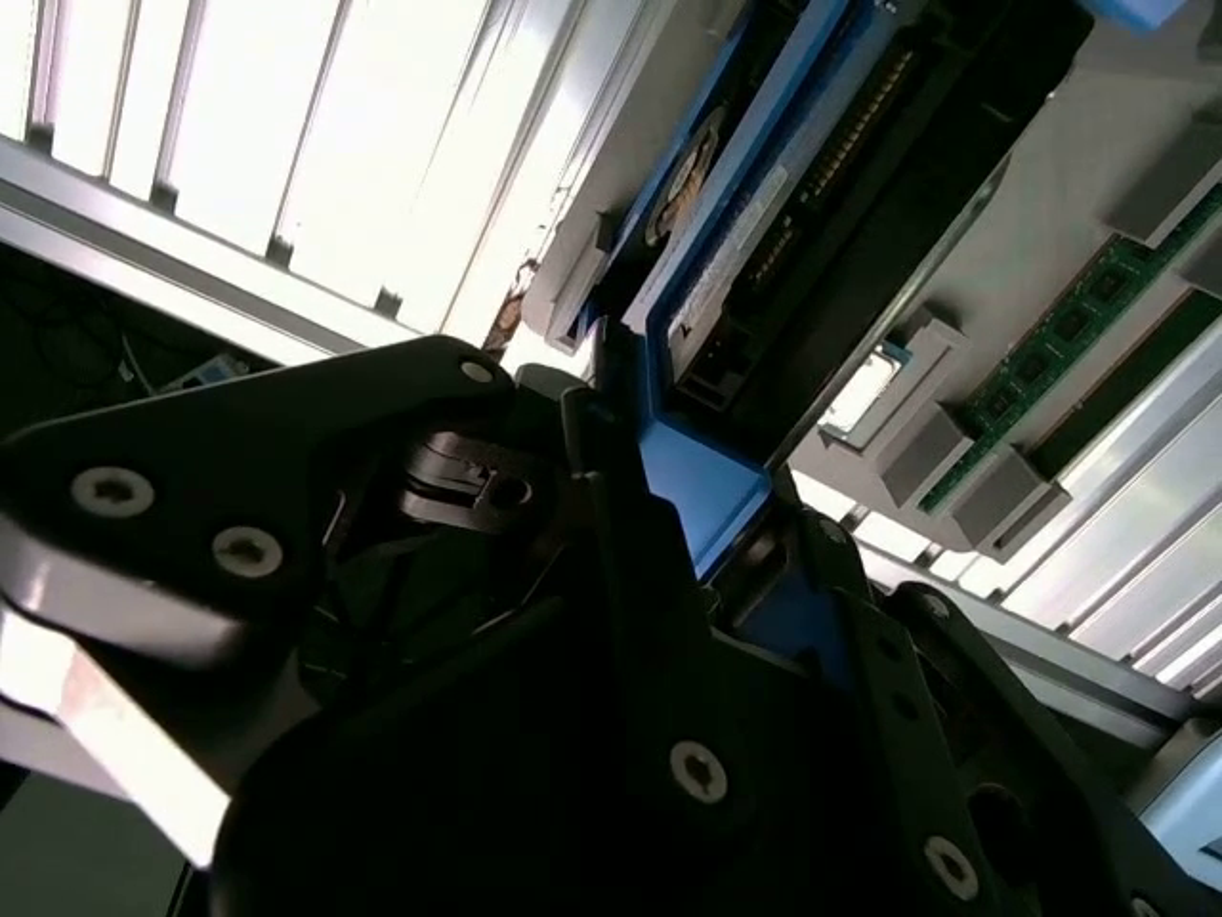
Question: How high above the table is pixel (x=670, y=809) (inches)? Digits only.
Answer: 8.5

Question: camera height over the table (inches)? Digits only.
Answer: 10.0

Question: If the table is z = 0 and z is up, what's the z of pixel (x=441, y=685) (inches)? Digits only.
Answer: 8.0

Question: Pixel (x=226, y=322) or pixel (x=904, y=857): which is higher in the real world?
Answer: pixel (x=904, y=857)

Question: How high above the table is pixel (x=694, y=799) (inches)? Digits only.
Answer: 8.4

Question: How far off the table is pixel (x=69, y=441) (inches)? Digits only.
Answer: 7.7

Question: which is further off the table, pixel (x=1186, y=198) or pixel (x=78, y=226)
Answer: pixel (x=1186, y=198)

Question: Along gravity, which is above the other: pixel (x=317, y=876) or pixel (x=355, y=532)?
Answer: pixel (x=317, y=876)

